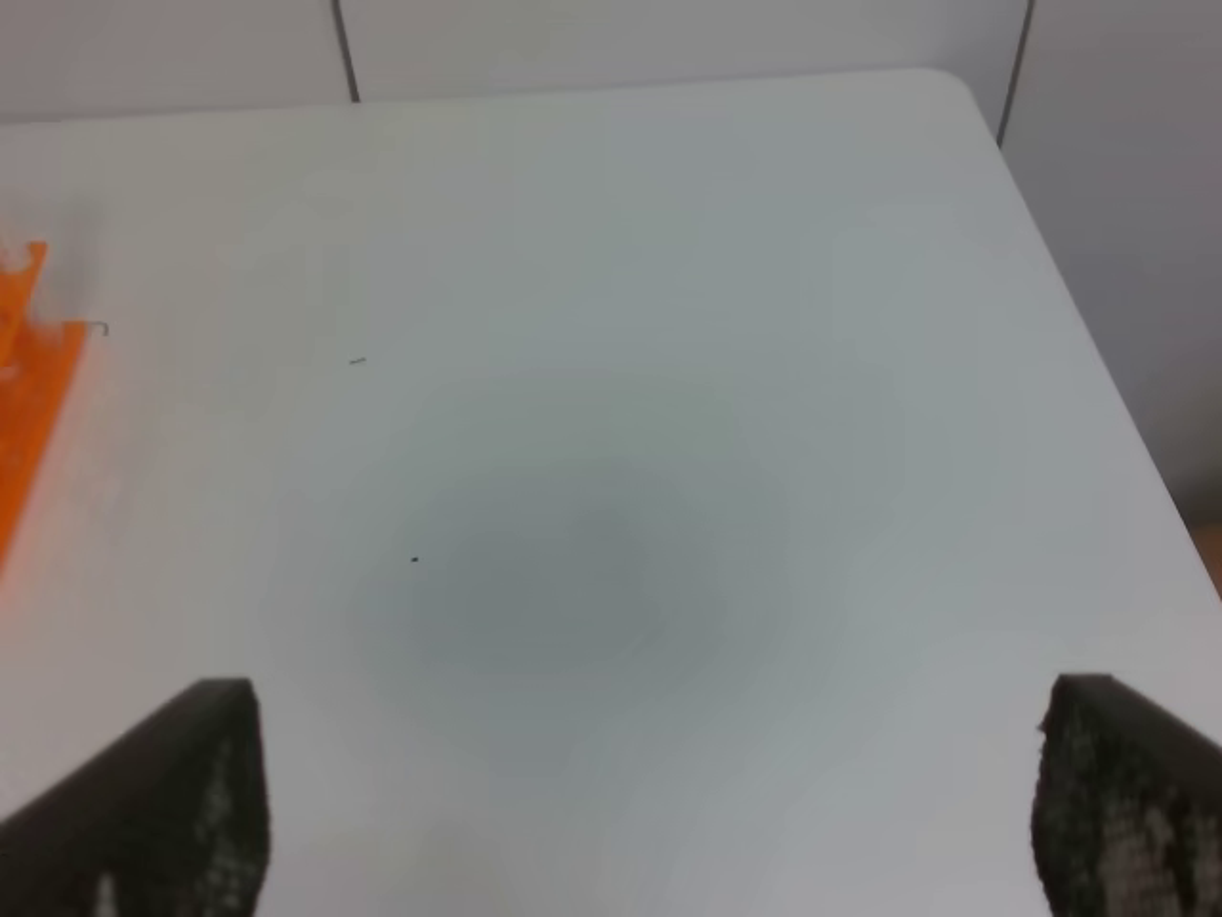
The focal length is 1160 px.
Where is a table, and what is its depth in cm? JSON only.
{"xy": [946, 98], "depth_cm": 68.4}
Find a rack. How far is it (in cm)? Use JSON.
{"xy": [29, 423], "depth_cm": 49.8}
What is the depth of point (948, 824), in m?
0.378
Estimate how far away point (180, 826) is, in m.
0.094
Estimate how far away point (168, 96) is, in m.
0.675
